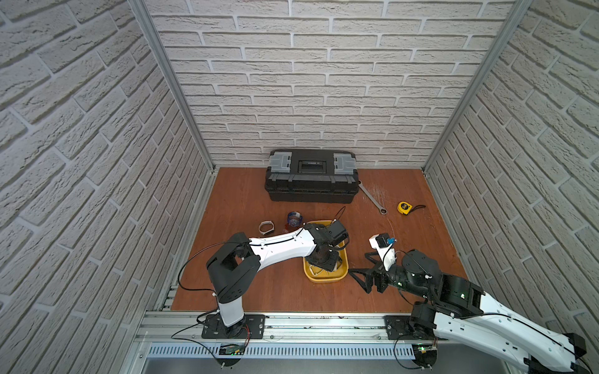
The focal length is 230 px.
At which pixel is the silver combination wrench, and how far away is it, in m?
(383, 211), 1.054 m
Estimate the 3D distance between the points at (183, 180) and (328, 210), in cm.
66.4
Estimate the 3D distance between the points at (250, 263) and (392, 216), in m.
0.781
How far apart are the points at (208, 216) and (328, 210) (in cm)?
55.4
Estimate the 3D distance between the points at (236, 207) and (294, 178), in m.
0.328
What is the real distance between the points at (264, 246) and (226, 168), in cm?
85.3
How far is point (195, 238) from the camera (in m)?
0.969
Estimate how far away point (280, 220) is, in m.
1.021
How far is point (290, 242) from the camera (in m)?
0.549
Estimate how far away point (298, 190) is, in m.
0.997
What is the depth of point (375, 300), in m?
0.815
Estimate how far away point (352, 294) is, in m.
0.829
